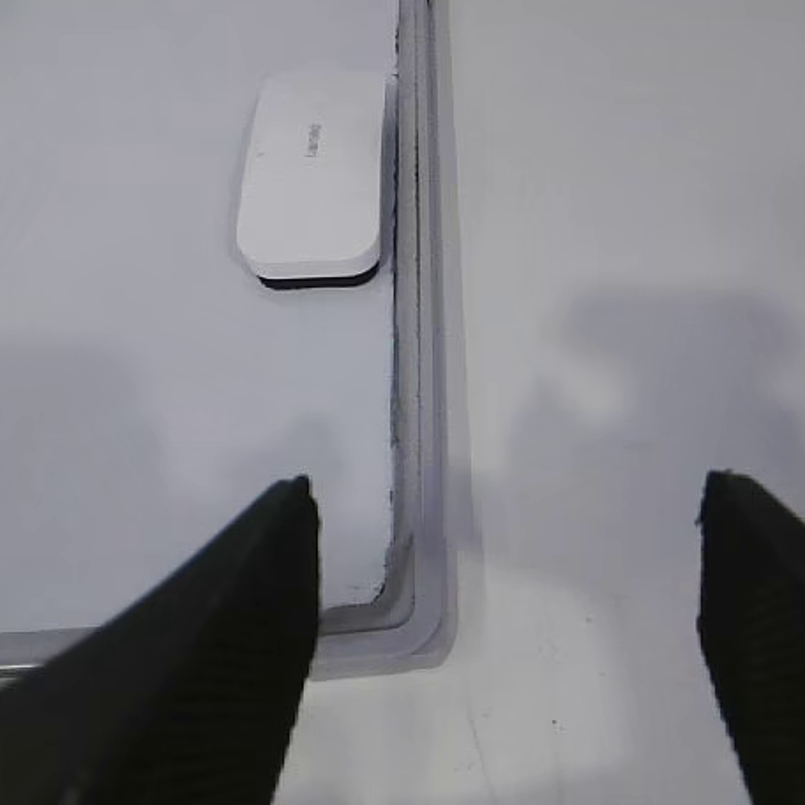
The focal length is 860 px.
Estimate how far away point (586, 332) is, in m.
0.378
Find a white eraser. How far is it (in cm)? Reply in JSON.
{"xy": [308, 226], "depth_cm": 36.9}
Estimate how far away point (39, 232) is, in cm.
40.5
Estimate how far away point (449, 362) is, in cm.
36.8
